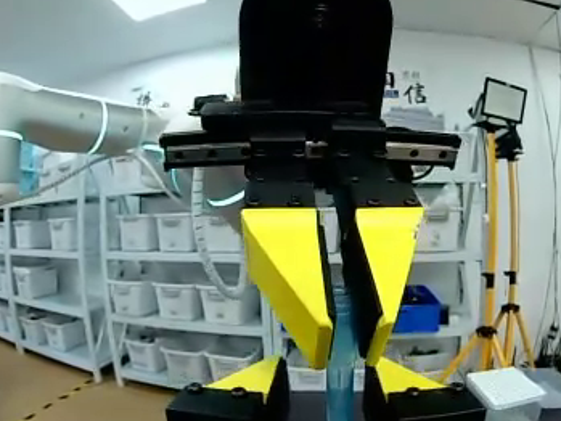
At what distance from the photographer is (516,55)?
2033 millimetres

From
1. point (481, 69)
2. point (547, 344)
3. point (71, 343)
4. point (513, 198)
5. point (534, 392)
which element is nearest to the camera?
point (534, 392)

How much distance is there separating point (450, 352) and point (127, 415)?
2092 millimetres

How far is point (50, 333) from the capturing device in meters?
2.25

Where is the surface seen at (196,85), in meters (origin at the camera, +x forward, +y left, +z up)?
(2.587, 0.700, 1.013)

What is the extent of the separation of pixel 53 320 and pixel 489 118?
344.5cm

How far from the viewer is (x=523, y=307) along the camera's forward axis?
191.1cm

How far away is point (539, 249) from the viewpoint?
6.278ft

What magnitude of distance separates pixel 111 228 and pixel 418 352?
92.32 inches

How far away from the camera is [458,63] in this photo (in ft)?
7.03

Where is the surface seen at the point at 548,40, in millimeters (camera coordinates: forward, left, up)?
(1862, -2103, 1471)

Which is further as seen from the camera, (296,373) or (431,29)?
(431,29)

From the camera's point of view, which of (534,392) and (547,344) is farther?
(547,344)

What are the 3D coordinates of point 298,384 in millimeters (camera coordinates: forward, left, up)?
(1675, -74, -946)

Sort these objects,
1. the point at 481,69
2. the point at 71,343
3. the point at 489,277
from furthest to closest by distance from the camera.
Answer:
the point at 71,343 > the point at 481,69 > the point at 489,277

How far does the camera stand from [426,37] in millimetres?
2204

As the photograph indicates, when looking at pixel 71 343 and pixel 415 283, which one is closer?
pixel 415 283

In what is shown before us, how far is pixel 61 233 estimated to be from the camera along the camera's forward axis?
2.15 metres

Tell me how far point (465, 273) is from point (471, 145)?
34.16 inches

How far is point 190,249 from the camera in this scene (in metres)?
1.99

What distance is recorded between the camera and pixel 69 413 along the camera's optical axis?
4.997 ft

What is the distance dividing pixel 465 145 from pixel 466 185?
35.5 cm

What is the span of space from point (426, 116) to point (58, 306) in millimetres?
3122
